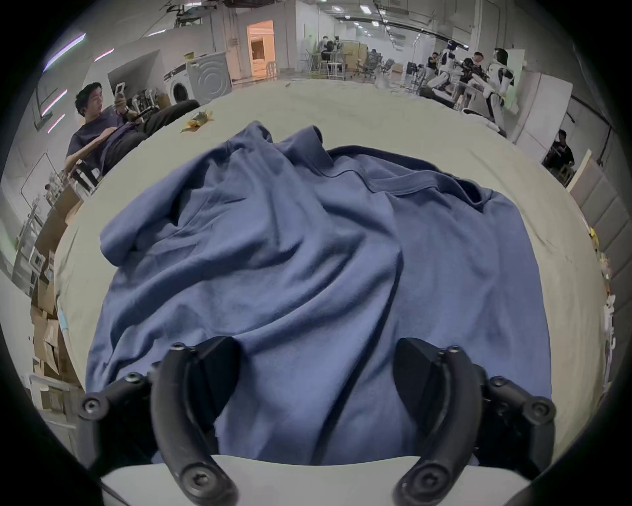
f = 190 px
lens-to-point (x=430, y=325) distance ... 5.2 inches
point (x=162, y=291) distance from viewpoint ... 5.6 inches
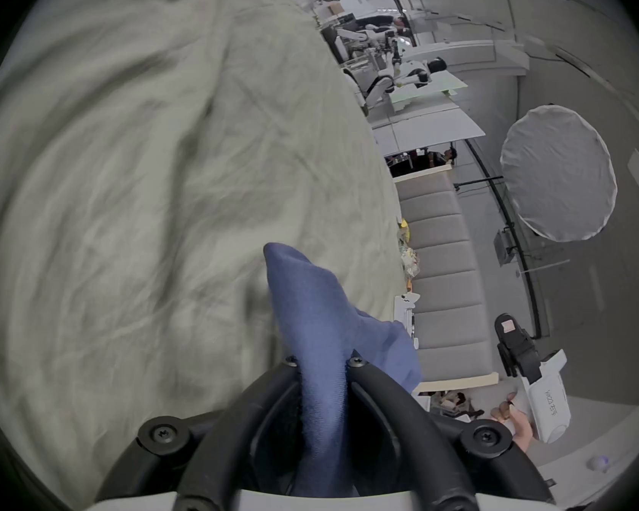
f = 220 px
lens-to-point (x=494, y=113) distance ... 168.5 inches
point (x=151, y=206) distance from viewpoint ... 3.8 inches
